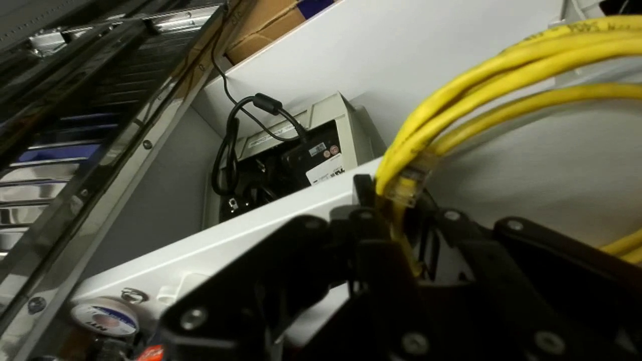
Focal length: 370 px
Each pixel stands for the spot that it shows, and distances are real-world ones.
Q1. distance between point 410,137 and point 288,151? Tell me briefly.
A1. My estimate is 33.7 cm.

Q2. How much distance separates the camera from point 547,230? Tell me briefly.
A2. I'd estimate 11.9 cm.

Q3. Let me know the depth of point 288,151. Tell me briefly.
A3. Maybe 46.7 cm.

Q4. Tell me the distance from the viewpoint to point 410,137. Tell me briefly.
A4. That's 14.0 cm.

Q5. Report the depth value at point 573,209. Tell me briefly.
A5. Point 573,209 sits about 19.0 cm away.

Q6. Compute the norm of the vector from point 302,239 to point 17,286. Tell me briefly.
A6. The distance is about 23.1 cm.

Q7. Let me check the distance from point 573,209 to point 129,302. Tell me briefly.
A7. Best guess: 28.3 cm.

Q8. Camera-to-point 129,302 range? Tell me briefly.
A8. Roughly 25.9 cm.

